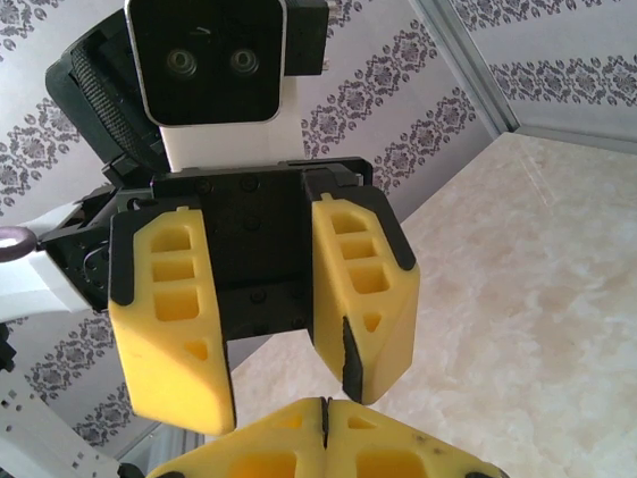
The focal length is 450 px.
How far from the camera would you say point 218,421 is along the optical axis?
0.322ft

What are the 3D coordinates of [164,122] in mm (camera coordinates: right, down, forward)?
(-49, -37, 143)

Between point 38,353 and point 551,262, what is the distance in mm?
808

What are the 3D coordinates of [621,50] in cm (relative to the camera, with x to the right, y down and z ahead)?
(33.2, -20.6, 48.6)

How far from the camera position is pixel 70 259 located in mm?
251

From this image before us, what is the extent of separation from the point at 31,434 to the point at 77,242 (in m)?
0.296

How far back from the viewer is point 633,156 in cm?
52.0

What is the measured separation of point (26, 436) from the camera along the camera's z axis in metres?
0.419

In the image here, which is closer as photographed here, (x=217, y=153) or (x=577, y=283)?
(x=217, y=153)

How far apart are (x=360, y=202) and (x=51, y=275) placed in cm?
20.5

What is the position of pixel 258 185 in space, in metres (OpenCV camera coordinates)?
(-0.021, -0.019, 0.158)

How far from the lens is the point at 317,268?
0.144 m

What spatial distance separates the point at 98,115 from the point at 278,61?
0.123m

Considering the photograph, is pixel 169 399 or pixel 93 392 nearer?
pixel 169 399

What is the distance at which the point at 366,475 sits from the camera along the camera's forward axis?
0.231 feet

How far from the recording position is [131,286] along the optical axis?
112 mm

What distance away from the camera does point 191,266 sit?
0.121 m

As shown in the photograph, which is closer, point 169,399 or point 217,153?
point 169,399

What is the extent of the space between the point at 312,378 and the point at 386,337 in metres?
0.547

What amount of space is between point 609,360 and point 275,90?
1.235 ft

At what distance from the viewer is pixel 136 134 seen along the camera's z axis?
0.704 feet

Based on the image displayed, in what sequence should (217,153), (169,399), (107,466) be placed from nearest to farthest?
(169,399)
(217,153)
(107,466)

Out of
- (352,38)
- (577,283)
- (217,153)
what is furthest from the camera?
(352,38)
